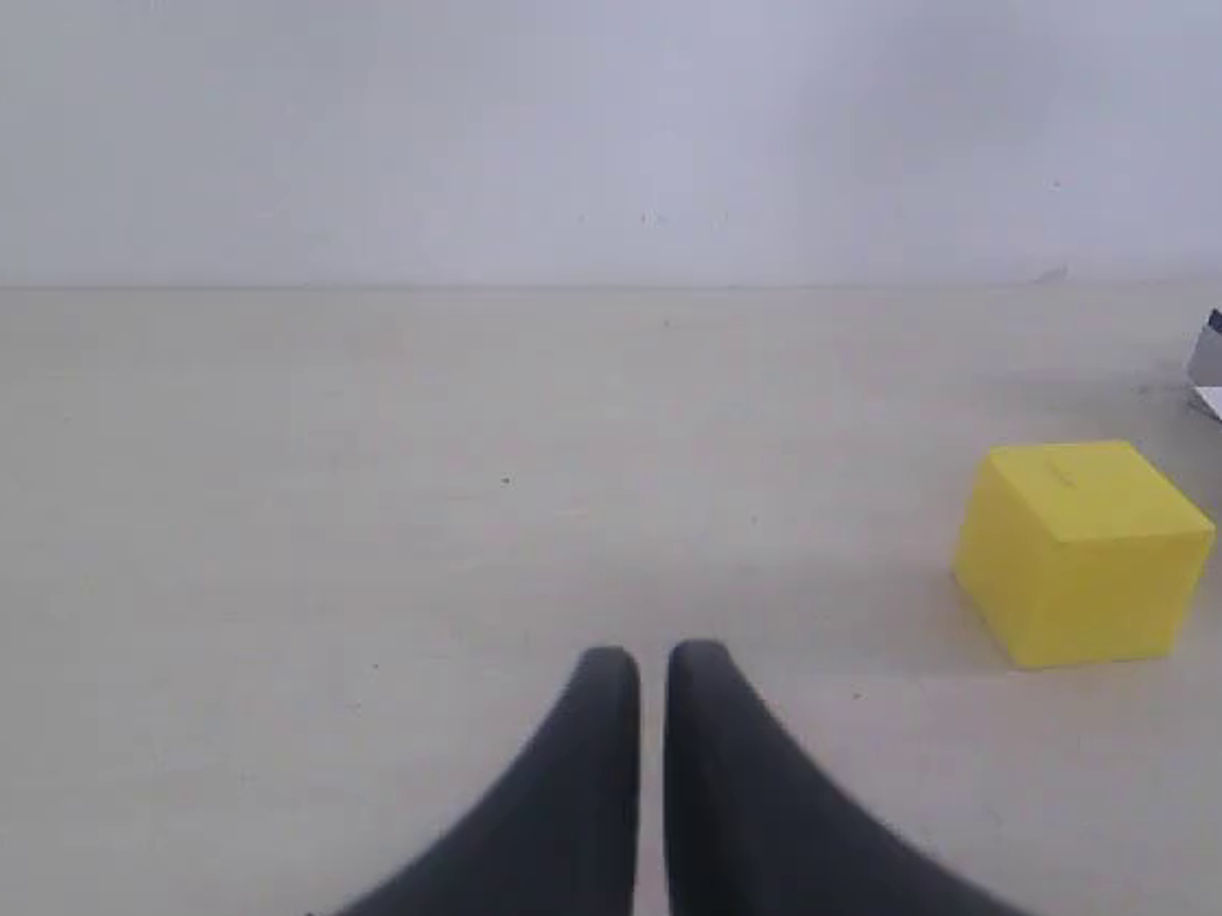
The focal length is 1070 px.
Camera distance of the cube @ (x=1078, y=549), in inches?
I'd say 14.3 in.
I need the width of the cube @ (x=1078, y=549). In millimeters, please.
89 mm wide.
